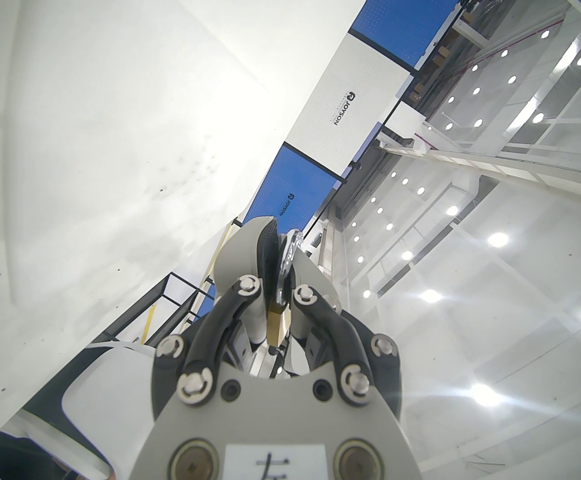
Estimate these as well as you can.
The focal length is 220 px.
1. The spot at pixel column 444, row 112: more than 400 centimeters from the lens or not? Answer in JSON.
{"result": true}
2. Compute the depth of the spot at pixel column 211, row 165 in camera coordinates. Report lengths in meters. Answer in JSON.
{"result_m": 0.262}
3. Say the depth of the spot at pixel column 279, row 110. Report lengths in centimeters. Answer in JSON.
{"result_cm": 38.0}
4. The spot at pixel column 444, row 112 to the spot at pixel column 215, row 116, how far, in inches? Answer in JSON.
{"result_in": 445.6}
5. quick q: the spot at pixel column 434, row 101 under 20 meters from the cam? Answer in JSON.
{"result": true}
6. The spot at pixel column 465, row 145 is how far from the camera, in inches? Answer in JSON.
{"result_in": 277.4}
